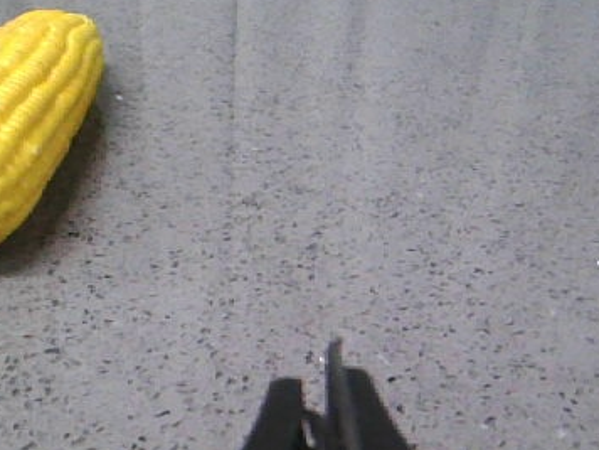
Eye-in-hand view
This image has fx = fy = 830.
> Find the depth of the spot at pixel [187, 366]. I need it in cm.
approximately 22.6 cm
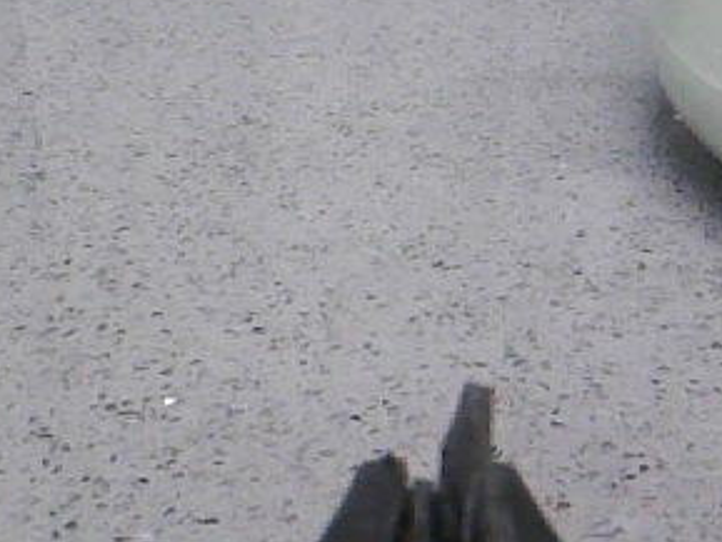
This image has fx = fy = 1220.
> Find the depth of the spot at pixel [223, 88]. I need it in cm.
approximately 38.7 cm
